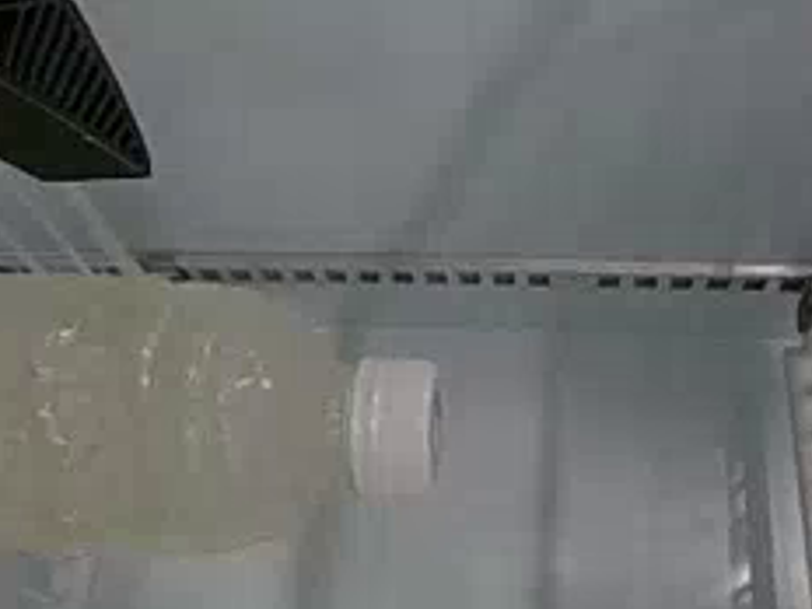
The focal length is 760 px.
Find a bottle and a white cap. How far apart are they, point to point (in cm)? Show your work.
Bottle: pixel (71, 414), depth ≈ 15.2 cm
White cap: pixel (393, 386), depth ≈ 16.2 cm
Offset across the image ≈ 6.4 cm
Depth offset = 16.2 - 15.2 = 1.0 cm
Total distance = √(offset across the image² + depth offset²) = √(6.4² + 1.0²) = 6.5 cm
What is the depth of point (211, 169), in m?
0.28
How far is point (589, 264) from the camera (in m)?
0.30
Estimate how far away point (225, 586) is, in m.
0.31
